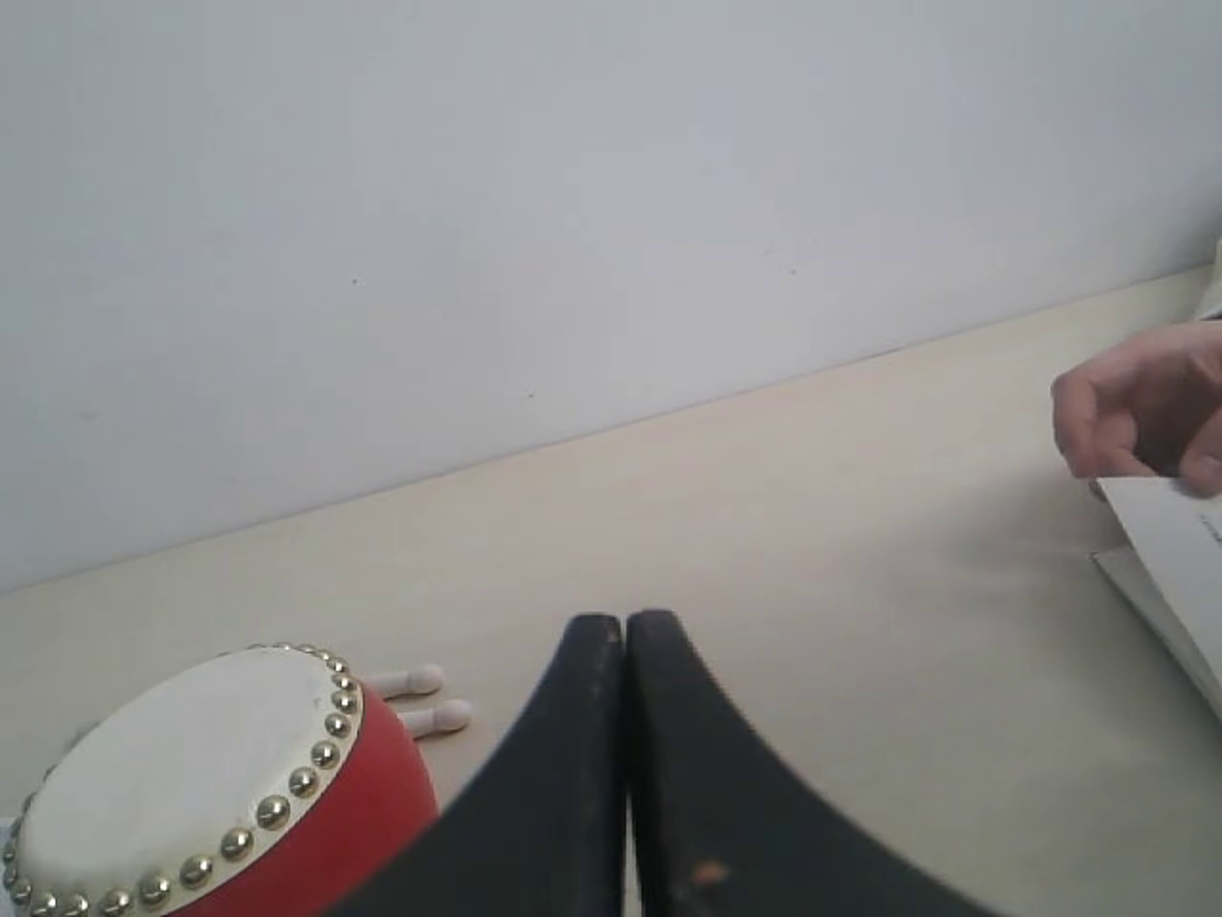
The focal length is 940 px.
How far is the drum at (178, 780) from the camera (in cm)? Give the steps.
Actual span ~ 12.3 cm
Opposite edges: (44, 780), (428, 780)
Span in pixels = 428 - 44 = 384 px
Depth = focal length * actual span / span in pixels = 940 * 12.3 / 384 = 30.1 cm
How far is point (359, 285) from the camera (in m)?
0.632
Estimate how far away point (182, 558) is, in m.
0.709
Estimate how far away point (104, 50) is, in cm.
54.9
